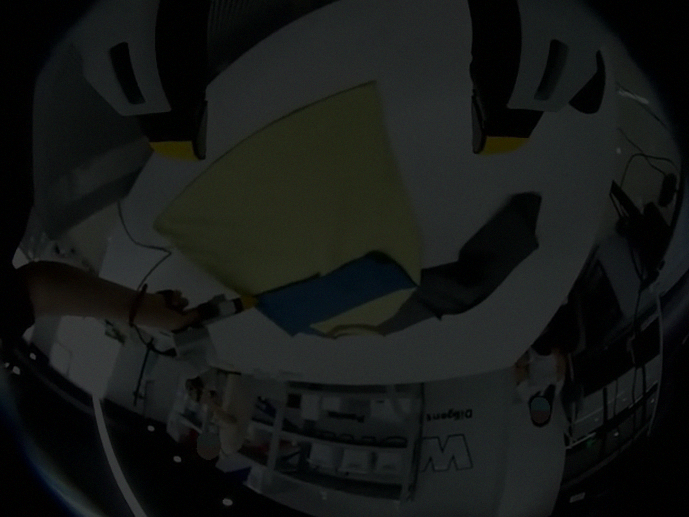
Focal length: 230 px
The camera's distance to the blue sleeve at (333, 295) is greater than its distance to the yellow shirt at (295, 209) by 11.7 centimeters.
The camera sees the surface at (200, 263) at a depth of 34.7 centimeters.
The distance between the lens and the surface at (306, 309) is 40.8 centimeters.
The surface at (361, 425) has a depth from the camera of 221.9 centimeters.
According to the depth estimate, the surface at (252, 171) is 20.6 centimeters from the camera.
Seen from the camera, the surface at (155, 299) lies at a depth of 26.4 centimeters.
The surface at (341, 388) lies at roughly 254.0 centimeters from the camera.
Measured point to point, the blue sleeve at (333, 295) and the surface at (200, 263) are 23.7 centimeters apart.
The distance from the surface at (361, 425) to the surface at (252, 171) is 293.0 centimeters.
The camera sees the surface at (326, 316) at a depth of 41.7 centimeters.
